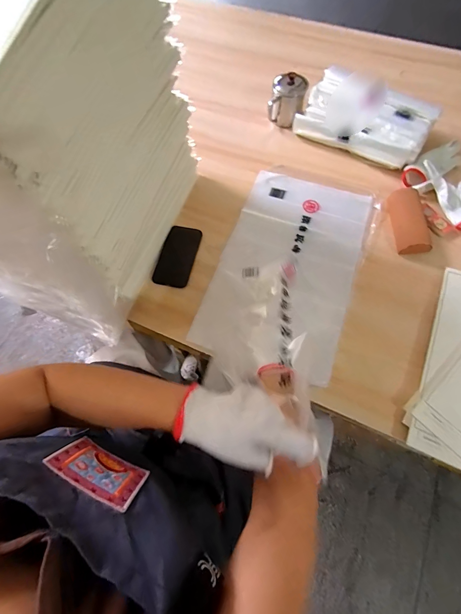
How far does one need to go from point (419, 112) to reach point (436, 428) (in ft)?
2.262

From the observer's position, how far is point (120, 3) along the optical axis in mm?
378

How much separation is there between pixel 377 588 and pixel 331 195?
4.341 feet

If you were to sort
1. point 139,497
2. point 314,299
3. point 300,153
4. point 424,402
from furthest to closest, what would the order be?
1. point 300,153
2. point 314,299
3. point 424,402
4. point 139,497

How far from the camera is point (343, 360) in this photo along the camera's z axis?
23.05 inches

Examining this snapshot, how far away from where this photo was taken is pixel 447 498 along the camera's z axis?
4.033ft

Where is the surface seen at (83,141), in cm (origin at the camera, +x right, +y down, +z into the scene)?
(-17.8, -20.0, 37.1)

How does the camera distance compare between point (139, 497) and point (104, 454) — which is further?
point (104, 454)

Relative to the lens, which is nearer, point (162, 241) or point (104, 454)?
point (104, 454)

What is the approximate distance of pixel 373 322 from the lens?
0.605 metres

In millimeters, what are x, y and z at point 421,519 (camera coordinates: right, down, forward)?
(723, 805, 1165)

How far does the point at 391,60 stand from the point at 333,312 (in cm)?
85.5

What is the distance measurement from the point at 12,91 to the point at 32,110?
0.092ft

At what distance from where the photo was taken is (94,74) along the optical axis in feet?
1.186

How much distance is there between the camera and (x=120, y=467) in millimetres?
311

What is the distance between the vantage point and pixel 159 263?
2.249 ft

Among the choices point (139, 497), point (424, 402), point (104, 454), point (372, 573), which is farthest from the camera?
point (372, 573)

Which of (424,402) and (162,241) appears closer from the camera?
(424,402)

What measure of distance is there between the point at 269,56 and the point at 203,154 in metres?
0.475

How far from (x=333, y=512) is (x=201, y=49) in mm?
1689

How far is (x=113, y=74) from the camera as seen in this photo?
1.296 ft

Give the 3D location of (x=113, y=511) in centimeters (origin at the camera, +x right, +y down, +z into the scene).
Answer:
(-9.4, 16.6, 24.8)

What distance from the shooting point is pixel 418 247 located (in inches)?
25.20
